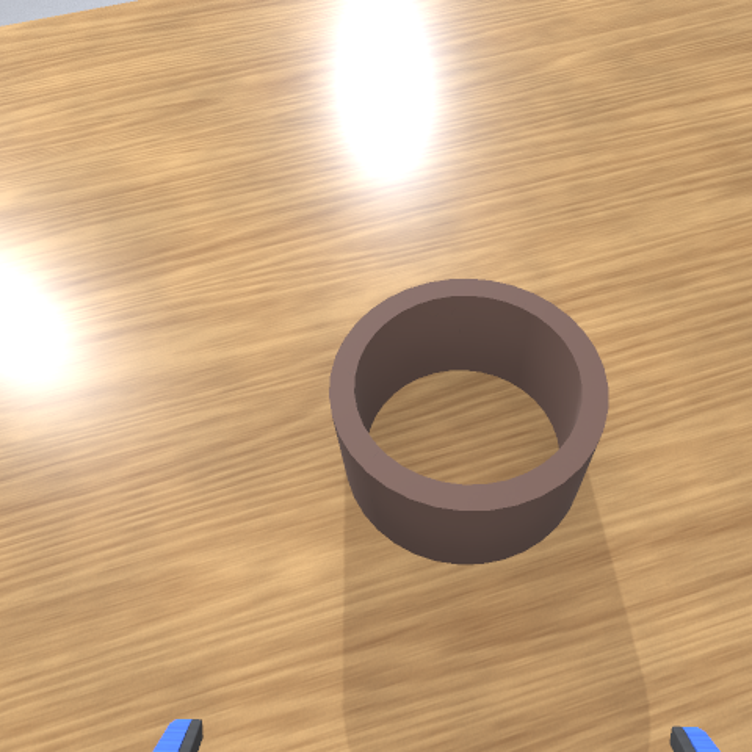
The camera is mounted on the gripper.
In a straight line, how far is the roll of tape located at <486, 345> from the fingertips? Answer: 16.4 cm
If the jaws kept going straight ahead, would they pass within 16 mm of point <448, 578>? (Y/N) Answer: N
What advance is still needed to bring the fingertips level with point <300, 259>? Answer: 22.6 cm
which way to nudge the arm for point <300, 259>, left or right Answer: left
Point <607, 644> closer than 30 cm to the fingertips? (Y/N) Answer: Y
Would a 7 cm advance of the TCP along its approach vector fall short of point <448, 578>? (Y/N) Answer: Y
